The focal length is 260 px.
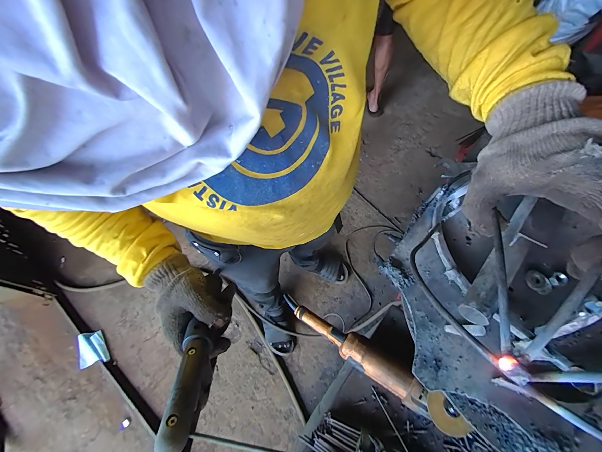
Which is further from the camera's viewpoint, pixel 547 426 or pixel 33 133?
pixel 547 426

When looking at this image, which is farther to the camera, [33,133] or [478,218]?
[478,218]

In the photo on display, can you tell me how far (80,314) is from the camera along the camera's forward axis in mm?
1150

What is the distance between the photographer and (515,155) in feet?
0.696

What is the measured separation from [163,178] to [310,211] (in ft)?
0.529

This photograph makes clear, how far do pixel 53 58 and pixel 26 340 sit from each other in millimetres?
1543

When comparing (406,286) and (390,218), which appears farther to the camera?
(390,218)

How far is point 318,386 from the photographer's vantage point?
1.001 metres

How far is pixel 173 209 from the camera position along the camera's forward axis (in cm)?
30.8

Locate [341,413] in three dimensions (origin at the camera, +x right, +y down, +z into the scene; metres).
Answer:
(0.084, 0.385, 0.538)

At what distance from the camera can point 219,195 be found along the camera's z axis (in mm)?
262

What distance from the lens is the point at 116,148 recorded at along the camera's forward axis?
18.3 cm

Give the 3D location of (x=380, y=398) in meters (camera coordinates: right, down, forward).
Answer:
(0.168, 0.363, 0.555)

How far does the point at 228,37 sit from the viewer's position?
136mm

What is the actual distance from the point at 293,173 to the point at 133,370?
1183mm

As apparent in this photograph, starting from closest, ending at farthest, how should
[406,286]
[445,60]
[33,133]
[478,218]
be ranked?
1. [33,133]
2. [478,218]
3. [445,60]
4. [406,286]

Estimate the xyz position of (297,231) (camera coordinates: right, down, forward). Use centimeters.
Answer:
(-0.4, 0.7, 33.3)

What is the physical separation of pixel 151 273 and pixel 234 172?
0.641 ft

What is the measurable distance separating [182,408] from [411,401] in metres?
0.450

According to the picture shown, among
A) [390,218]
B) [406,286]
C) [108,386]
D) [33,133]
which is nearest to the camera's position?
[33,133]

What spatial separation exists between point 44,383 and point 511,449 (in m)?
1.465

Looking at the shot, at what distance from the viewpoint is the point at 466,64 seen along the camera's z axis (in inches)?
9.94

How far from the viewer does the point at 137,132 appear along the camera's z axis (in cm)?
18.0
